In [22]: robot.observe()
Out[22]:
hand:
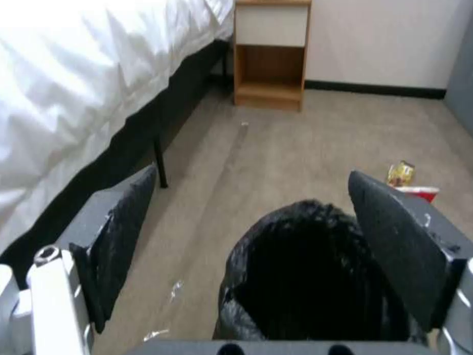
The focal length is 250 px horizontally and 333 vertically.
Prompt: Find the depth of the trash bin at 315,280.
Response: around 473 mm

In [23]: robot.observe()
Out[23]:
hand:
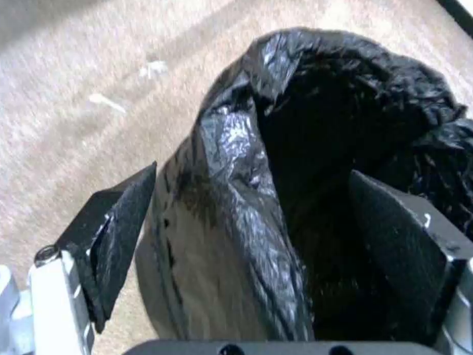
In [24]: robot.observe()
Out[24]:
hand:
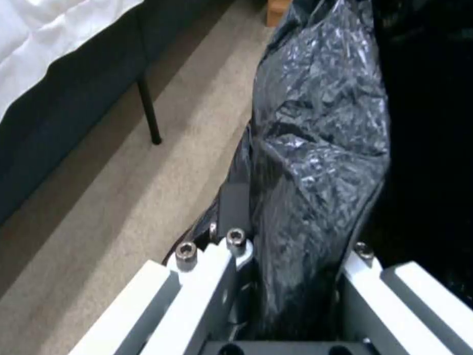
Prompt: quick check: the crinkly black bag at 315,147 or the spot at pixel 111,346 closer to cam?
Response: the spot at pixel 111,346

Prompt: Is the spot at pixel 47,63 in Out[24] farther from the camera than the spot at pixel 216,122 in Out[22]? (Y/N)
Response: N

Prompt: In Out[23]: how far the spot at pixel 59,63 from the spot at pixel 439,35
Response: around 1392 mm

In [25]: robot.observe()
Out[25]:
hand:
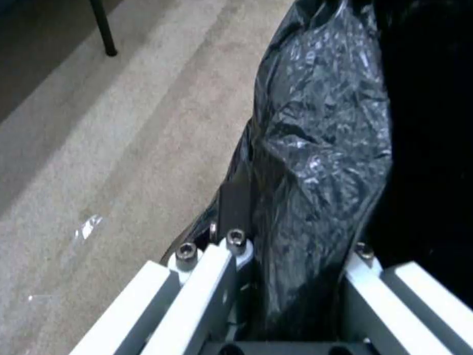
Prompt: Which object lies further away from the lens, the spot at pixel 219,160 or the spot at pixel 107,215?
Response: the spot at pixel 219,160

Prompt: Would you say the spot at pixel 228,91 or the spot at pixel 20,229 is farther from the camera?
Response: the spot at pixel 228,91

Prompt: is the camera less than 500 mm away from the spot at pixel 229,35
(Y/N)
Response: N

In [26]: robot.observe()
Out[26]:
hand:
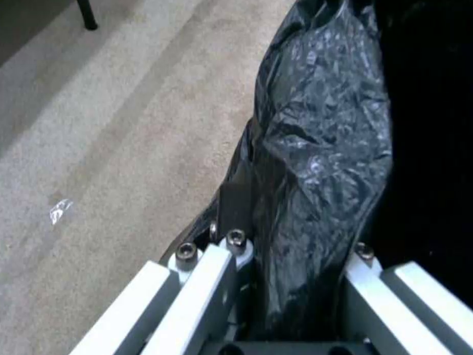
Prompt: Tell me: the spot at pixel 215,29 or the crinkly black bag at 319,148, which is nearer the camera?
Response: the crinkly black bag at 319,148

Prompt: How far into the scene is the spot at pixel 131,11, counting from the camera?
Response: around 647 mm

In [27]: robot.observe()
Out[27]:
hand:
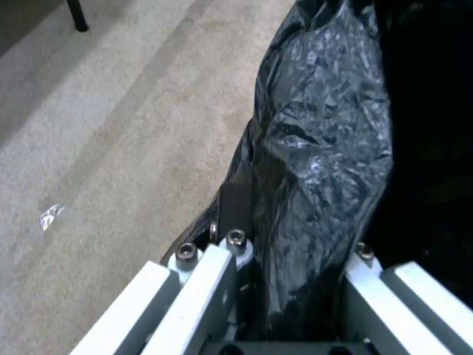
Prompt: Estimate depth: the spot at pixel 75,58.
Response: around 552 mm

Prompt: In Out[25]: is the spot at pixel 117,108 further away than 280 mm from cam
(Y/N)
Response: Y

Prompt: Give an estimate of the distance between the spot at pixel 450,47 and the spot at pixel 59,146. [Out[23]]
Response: around 1440 mm

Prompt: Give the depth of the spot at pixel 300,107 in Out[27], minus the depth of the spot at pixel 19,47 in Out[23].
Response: -291 mm

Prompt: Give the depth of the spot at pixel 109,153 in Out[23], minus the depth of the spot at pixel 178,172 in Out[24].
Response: -289 mm

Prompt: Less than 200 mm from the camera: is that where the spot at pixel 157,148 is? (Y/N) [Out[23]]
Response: N

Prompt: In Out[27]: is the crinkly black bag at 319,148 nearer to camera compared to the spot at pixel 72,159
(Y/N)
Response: Y

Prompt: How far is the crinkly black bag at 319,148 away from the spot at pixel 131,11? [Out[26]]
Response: around 712 mm

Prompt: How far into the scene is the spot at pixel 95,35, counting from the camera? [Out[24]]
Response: around 430 mm

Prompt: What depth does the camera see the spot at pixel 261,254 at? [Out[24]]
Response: around 96 mm

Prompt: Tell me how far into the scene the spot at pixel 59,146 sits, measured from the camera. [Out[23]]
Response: around 364 mm

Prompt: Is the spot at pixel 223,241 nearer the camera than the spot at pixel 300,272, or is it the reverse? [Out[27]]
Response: the spot at pixel 300,272

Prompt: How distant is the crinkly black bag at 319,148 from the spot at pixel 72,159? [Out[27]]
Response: around 484 mm

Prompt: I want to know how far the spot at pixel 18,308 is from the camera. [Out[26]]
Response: around 340 mm

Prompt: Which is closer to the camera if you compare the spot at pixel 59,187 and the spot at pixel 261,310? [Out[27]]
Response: the spot at pixel 261,310

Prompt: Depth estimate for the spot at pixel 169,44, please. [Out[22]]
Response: around 743 mm

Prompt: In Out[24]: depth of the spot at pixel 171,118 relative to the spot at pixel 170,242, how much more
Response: around 224 mm

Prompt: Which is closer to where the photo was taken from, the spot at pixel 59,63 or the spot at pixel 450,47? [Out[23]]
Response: the spot at pixel 59,63

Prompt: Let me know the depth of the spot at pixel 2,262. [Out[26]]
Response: around 363 mm

